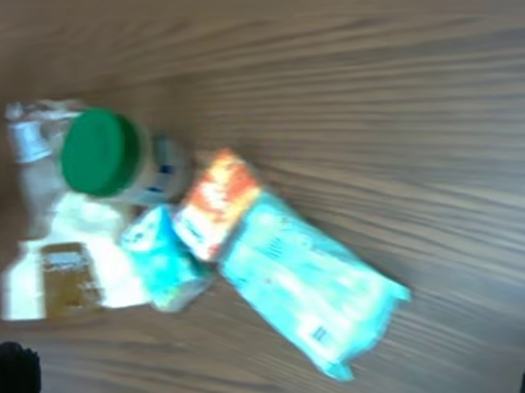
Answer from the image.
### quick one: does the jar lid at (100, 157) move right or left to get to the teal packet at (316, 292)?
right

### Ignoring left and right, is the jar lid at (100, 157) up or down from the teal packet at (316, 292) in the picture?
up

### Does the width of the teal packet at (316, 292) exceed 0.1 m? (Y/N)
N.

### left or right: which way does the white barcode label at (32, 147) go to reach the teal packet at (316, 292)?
right

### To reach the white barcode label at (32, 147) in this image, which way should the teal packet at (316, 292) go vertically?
up

